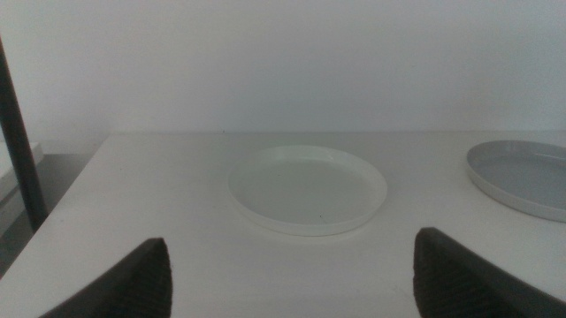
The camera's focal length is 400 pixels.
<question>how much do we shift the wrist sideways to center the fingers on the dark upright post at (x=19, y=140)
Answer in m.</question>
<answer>Left: 0.263 m.</answer>
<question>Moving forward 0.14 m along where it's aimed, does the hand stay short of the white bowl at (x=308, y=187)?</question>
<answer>Yes.</answer>
